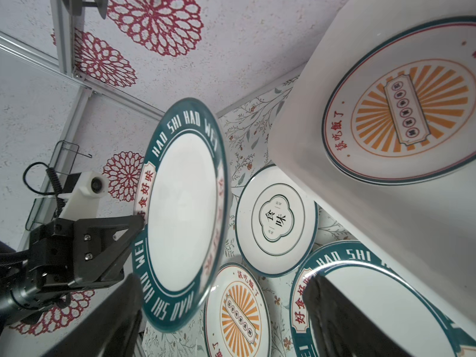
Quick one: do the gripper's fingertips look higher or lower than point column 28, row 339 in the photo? Higher
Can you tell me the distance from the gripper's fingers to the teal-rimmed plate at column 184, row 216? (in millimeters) 114
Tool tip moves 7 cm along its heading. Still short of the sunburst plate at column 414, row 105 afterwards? Yes
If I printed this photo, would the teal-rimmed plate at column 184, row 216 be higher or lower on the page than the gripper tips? Higher
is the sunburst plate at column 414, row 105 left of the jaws No
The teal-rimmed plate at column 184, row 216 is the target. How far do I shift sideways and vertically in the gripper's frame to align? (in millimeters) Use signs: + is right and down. [-45, 36]
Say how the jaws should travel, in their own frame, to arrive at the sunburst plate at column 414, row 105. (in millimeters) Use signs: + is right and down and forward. [213, -52, 178]
